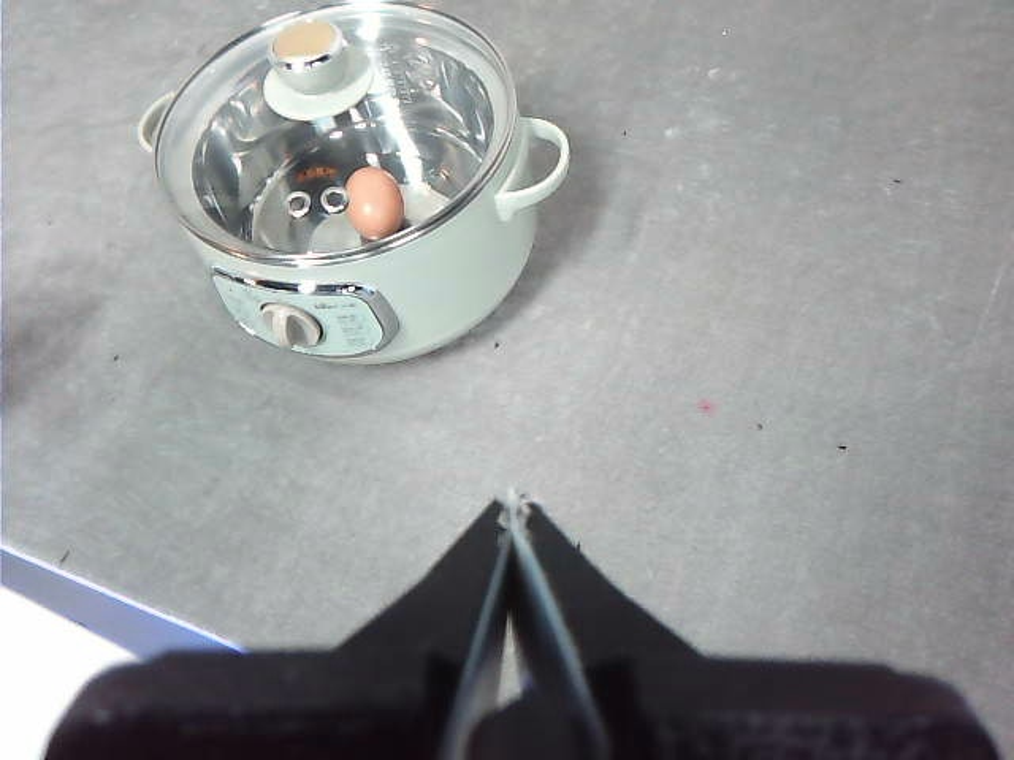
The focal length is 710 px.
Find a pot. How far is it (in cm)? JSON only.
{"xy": [325, 94], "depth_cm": 44.0}
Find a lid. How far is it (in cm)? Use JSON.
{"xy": [396, 87], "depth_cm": 51.9}
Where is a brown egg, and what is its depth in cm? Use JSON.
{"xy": [374, 209], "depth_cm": 50.2}
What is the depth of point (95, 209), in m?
0.635
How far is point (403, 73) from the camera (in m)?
0.510
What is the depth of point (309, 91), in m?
0.437
